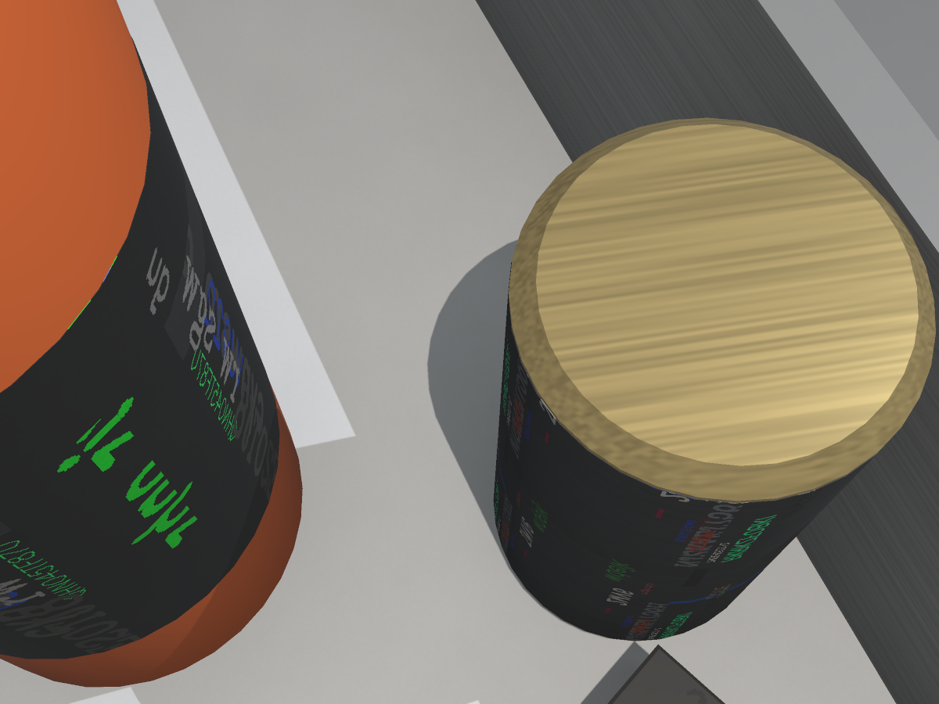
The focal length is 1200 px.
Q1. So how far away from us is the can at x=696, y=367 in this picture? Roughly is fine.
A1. Approximately 177 millimeters

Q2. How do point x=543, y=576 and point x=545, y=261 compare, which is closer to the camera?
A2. Point x=545, y=261

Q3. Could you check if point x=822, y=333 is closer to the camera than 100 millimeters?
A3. No

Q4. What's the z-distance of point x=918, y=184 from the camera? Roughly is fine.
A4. Approximately 192 millimeters

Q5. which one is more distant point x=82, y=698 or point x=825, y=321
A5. Point x=82, y=698

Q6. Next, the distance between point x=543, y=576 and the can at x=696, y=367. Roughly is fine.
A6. Approximately 95 millimeters

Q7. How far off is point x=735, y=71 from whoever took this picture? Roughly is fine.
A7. Approximately 224 millimeters

